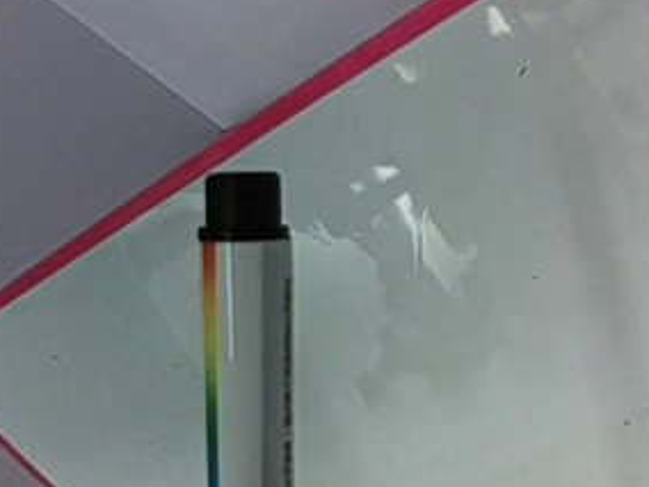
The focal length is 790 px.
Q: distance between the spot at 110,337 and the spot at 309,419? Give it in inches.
3.1
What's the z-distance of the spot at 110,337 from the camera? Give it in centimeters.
28.3
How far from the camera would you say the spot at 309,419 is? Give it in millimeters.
281
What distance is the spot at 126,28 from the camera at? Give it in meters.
0.771
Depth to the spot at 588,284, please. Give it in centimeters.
21.9
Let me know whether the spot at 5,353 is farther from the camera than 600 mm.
no
